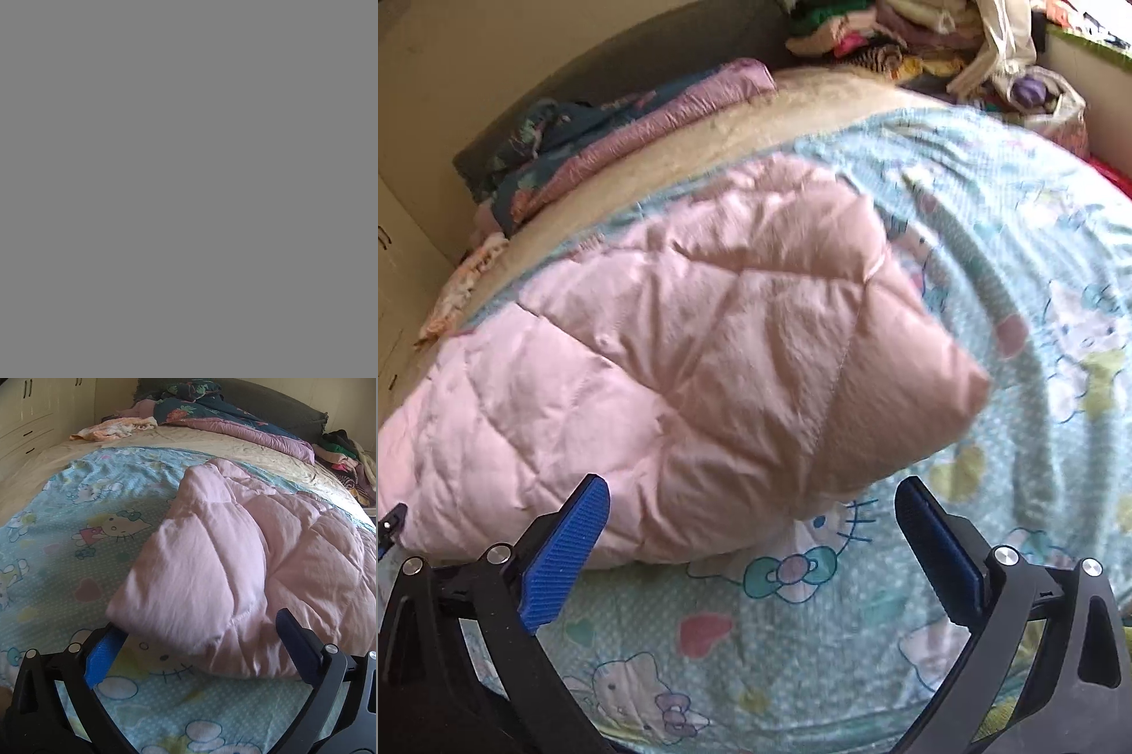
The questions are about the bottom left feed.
how far past point (x=255, y=660) is the floral quilt at (x=217, y=412), depth-wise
[millimeters] Tell me briefly.
Looks like 794 mm.

Range to the bed sheet at (x=57, y=551)? [millimeters] Answer in a sentence.
The bed sheet at (x=57, y=551) sits about 202 mm away.

Is the gap between the camera and the pink quilted puffer coat at (x=289, y=551) smaller than 200 mm?
yes

Which is at less depth: the orange-white garment at (x=115, y=427) or point (x=147, y=473)? Answer in a sentence.
It looks like point (x=147, y=473) is nearer.

From the viewpoint of this shot, is point (x=131, y=548) under 500 mm away?
yes

